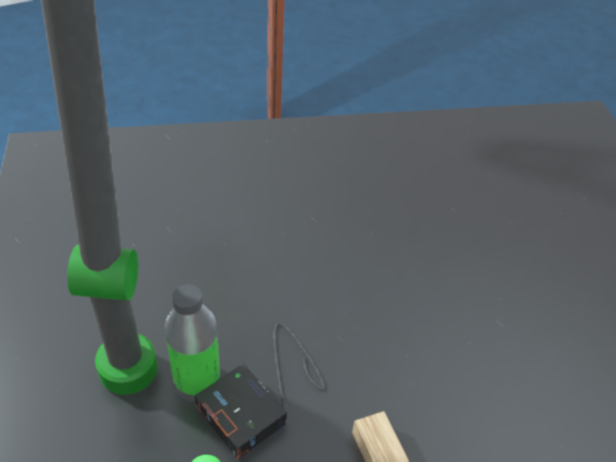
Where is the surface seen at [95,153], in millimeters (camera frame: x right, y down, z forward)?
(-185, -67, 597)

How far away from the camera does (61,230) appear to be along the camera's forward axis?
0.976 meters

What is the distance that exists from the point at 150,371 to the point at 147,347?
0.028 metres

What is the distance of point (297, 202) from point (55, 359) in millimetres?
410

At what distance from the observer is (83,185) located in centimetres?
61.1

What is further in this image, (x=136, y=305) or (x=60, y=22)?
(x=136, y=305)

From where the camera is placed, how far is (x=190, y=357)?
73.5 cm

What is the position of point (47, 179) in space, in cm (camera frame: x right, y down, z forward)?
(-39.9, -7.9, 104.6)

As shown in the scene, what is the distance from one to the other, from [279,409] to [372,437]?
107mm

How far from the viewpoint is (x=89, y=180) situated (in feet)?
1.996

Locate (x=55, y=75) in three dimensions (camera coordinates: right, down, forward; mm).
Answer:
(-206, -127, 557)

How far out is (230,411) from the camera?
2.512 ft

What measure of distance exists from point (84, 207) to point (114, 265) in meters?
0.072

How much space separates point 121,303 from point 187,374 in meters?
0.115

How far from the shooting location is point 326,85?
8.850ft

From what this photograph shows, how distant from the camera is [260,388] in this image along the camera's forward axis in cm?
78.8

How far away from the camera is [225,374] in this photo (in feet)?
2.618

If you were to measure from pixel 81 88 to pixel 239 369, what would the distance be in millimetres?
384

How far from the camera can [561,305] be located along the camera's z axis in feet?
3.051
